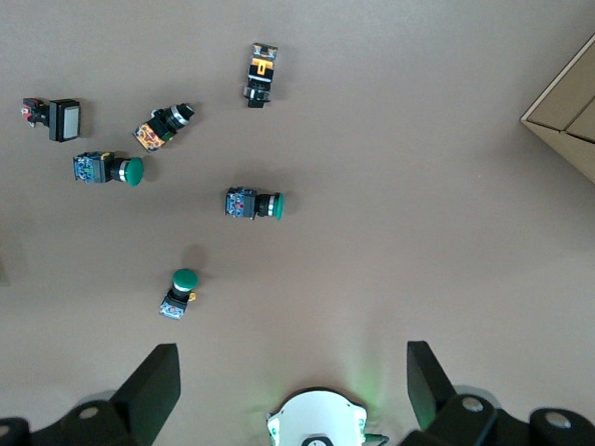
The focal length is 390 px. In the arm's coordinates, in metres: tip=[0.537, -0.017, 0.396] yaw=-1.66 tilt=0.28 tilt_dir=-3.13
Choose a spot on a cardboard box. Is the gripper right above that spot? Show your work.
Cardboard box: at (584, 115)
Where the gripper would land: (299, 140)
Error right in the image ≈ 0.324 m
Error up in the image ≈ 0.046 m
Image right, in the arm's axes = (cos(yaw), sin(yaw)) = (cos(-1.66), sin(-1.66)) = (-0.089, -0.996)
Image up, in the arm's axes = (-sin(yaw), cos(yaw)) = (0.996, -0.089)
Move = error right × image right + error up × image up = 0.324 × (-0.089, -0.996) + 0.046 × (0.996, -0.089) = (0.017, -0.327) m
New position = tip + move = (0.537, -0.017) + (0.017, -0.327) = (0.554, -0.344) m
Length of the move = √(0.017² + (-0.327)²) = 0.327 m
Lined up (within 0.02 m)? 0.327 ≥ 0.02, so no
